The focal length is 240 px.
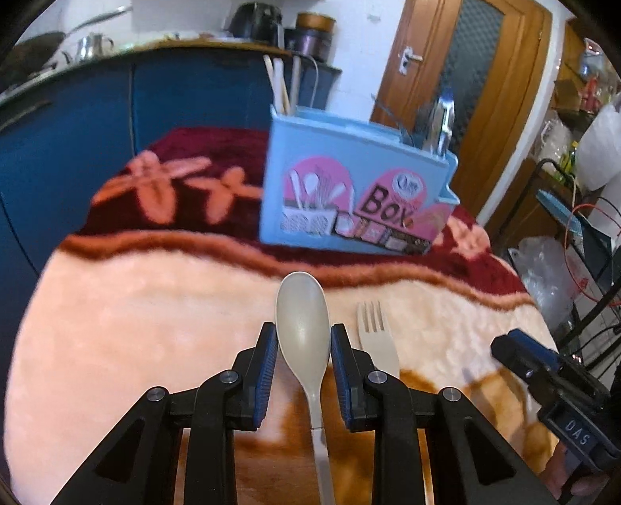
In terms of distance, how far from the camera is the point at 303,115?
0.192 meters

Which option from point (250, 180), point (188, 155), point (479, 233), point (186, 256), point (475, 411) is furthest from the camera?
point (479, 233)

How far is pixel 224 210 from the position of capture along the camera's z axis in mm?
230

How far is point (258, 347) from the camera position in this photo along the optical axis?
0.315 ft

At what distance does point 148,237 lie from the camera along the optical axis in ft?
0.579

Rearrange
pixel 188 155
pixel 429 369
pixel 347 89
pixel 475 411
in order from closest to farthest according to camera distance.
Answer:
pixel 475 411 → pixel 429 369 → pixel 188 155 → pixel 347 89

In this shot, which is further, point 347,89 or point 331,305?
point 347,89

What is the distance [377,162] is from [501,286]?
23.8 centimetres

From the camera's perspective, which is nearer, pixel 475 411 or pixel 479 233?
pixel 475 411

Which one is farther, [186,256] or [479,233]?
[479,233]

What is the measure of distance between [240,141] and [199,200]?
190 mm

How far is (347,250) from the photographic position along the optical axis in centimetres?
22.2

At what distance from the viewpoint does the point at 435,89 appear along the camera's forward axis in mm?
981

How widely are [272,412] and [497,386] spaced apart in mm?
187

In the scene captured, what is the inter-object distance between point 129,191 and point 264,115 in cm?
85.1

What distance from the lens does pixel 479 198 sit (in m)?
1.223

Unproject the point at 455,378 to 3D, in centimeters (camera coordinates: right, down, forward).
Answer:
(11.1, 9.4, 14.4)

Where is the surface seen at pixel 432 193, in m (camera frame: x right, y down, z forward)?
(0.107, -0.053, 0.193)

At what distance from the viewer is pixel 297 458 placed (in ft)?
0.309

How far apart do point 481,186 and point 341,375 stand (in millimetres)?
1563

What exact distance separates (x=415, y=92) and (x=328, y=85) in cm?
51.7

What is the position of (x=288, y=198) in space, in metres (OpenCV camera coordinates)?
(-0.017, -0.041, 0.184)

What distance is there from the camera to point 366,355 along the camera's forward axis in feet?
0.301
